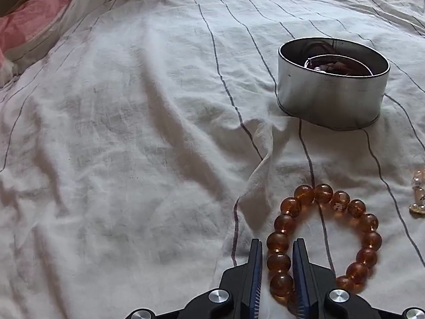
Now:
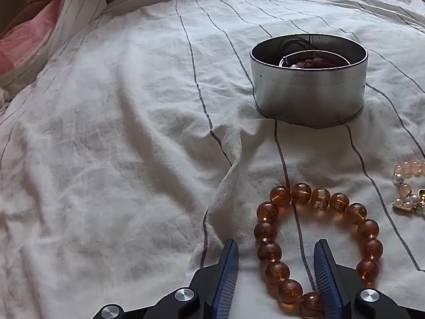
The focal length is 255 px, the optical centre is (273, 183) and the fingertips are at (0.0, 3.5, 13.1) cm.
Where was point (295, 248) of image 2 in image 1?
[320, 239]
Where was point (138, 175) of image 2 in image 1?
[166, 161]
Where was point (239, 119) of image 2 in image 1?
[268, 115]
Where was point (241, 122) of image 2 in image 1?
[270, 118]
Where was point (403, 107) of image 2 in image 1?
[416, 118]
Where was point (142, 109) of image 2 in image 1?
[169, 96]
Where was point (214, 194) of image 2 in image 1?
[245, 184]
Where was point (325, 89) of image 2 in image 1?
[349, 95]
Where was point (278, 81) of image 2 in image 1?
[305, 82]
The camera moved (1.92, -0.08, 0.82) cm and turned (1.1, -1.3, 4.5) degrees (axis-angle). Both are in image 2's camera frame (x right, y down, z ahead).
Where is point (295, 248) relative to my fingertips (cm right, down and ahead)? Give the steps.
Match in image 1: (320, 239)
Lens distortion: small
Without the rotation = (320, 239) rotated by (-1.1, 1.3, -4.5) degrees = (331, 240)
Shift in x = 331 - 295 = 36 px
Pixels from centre = 331 - 273 = 58 px
Depth = (focal length × move right - pixels from centre × move ahead) / shift = (255 × 1.92 - 58 × 0.82) / 36 = (489.6 - 47.56) / 36 = 442.04 / 36 = 12.3 cm
Right of the camera = (x - centre x) × depth / focal length = (295 - 273) × 12.3 / 255 = 1.1 cm
Down from the camera = (y - centre y) × depth / focal length = (248 - 183) × 12.3 / 255 = 3.1 cm
Offset = (right, down, depth) - fingertips = (1.1, 3.1, 12.3) - (0.0, 3.5, 13.1) = (1.1, -0.4, -0.8) cm
Is that point where the fingertips would close? yes
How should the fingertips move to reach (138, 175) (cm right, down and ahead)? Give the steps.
Match in image 1: (166, 161)
Lens distortion: too large to triangulate
Depth ≈ 14.0 cm
Right of the camera ≈ -8.2 cm
Down from the camera ≈ -0.5 cm
Offset = (right, down, depth) - fingertips = (-8.2, -0.5, 14.0) - (0.0, 3.5, 13.1) = (-8.2, -4.0, 0.9) cm
Is that point where the fingertips would close? no
